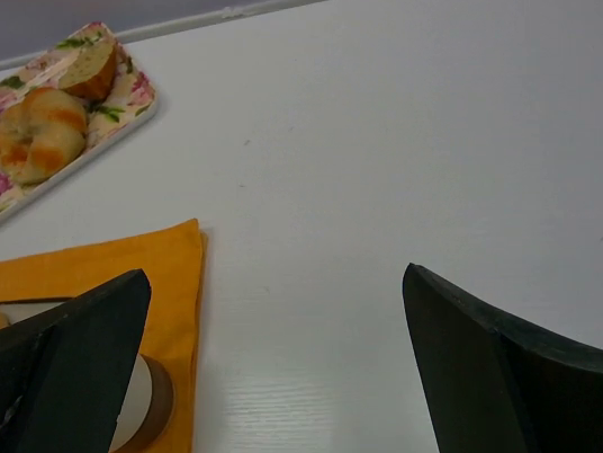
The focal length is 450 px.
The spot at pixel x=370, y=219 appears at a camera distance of 36.3 cm.
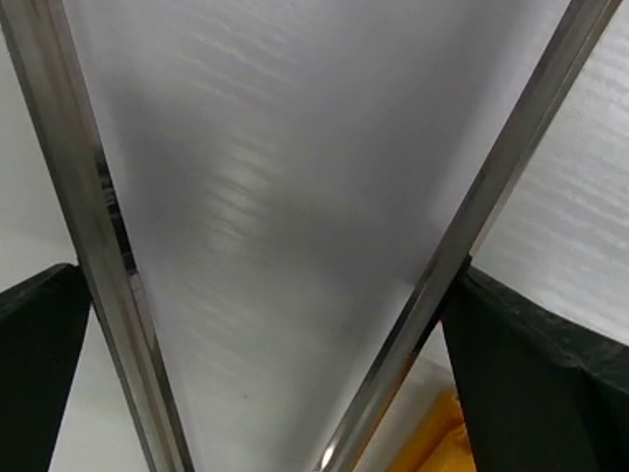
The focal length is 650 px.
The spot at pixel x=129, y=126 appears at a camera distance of 14.5 cm.
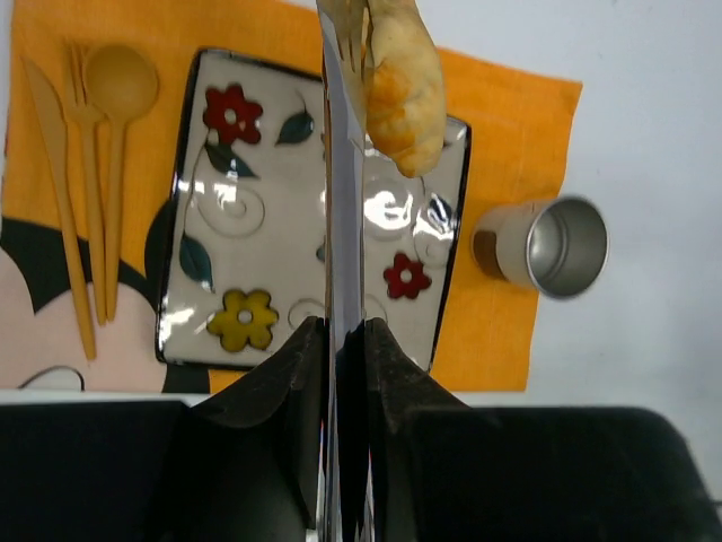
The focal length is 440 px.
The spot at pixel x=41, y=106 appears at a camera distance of 26.3 cm.
